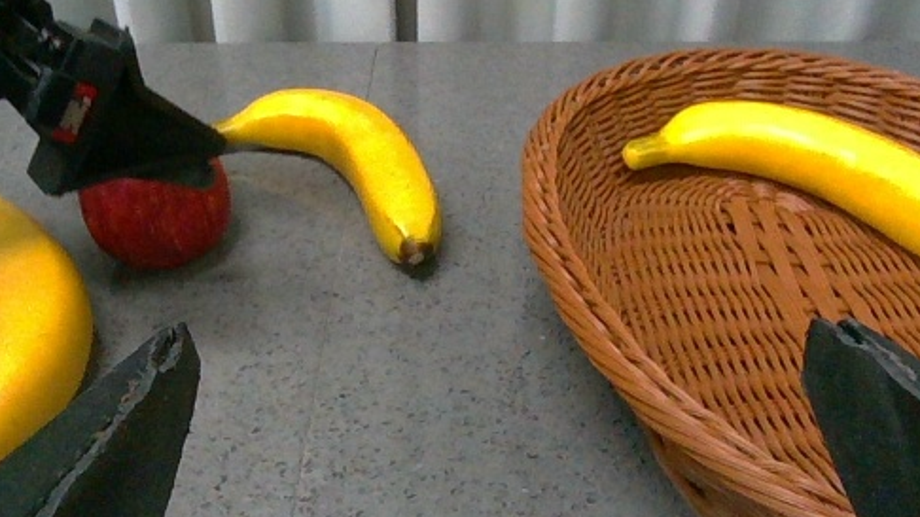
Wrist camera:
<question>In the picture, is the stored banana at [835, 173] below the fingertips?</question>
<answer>no</answer>
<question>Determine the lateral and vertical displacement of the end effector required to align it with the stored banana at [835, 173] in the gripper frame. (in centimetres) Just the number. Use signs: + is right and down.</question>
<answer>+19.9, +11.7</answer>
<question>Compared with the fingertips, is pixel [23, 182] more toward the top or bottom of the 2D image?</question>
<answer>top</answer>
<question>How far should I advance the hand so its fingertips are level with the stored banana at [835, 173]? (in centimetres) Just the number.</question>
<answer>24.7</answer>
